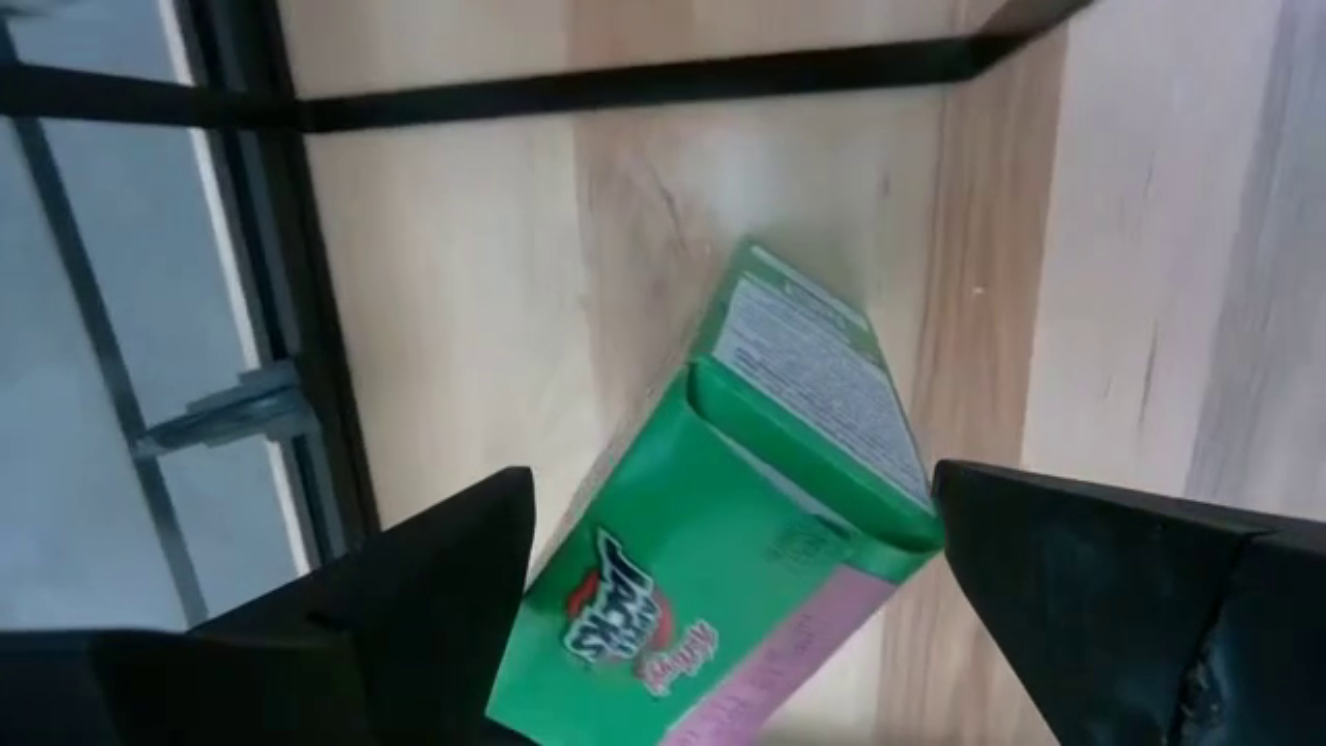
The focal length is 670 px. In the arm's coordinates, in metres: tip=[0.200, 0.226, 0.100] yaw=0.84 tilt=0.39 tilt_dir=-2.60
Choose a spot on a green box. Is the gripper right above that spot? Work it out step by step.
Green box: pixel (724, 517)
Going straight down, the gripper lands at: (731, 496)
Offset right in the image ≈ 0.004 m
Offset up in the image ≈ 0.005 m, after correcting for the viewing angle (in raw pixels, the point is below the landing spot)
Image right, in the arm's axes = (cos(yaw), sin(yaw)) = (cos(0.84), sin(0.84)) = (0.667, 0.745)
Image up, in the arm's axes = (-sin(yaw), cos(yaw)) = (-0.745, 0.667)
Move = offset right · image right + offset up · image up = 0.004 · (0.667, 0.745) + 0.005 · (-0.745, 0.667) = (-0.001, 0.006) m
Goal = tip + move = (0.200, 0.226) + (-0.001, 0.006) = (0.199, 0.232) m
Length of the move = √((-0.001)² + 0.006²) = 0.006 m
Lined up (within 0.02 m)? 0.006 < 0.02, so yes
